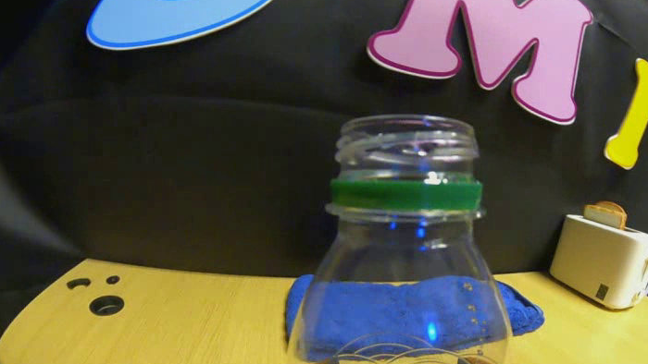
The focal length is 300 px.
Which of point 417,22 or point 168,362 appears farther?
point 417,22

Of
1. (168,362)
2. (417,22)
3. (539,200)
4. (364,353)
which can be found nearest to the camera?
(364,353)

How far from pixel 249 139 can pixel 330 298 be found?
0.300 meters

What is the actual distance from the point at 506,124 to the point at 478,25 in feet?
0.566

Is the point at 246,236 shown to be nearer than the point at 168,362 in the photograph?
No

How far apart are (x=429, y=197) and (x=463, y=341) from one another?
4.7 centimetres

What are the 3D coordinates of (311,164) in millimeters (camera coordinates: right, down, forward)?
(-16, -24, 362)

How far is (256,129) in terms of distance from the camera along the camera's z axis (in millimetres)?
347

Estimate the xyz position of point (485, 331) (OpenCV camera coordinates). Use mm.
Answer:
(44, 47, 64)

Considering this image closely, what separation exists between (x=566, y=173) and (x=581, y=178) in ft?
0.175

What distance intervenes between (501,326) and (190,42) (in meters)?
0.422

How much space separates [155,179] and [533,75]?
1.805ft

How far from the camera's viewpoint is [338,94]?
343mm

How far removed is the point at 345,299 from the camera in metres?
0.077

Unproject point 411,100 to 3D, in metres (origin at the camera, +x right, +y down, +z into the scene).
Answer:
(0.104, -0.121, 0.351)

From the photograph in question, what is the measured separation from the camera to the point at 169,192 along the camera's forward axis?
0.357 meters

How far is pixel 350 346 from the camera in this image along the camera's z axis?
0.228 feet

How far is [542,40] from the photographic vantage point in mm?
310

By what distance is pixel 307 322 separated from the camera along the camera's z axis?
0.080 m

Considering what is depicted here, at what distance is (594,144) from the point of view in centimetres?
37.4

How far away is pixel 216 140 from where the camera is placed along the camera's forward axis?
0.346m

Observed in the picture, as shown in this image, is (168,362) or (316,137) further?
(316,137)

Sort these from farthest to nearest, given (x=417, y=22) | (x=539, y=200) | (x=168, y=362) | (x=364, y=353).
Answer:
1. (x=539, y=200)
2. (x=417, y=22)
3. (x=168, y=362)
4. (x=364, y=353)
